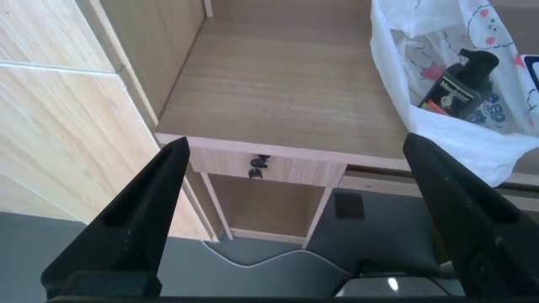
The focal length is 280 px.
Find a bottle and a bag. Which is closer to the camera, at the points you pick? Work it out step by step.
Bottle: pixel (459, 92), depth ≈ 37.5 cm
Bag: pixel (424, 29), depth ≈ 52.1 cm
Comparison: 37.5 < 52.1
Closer: bottle
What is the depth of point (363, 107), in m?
0.470
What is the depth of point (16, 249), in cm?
102.7
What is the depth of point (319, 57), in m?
0.537
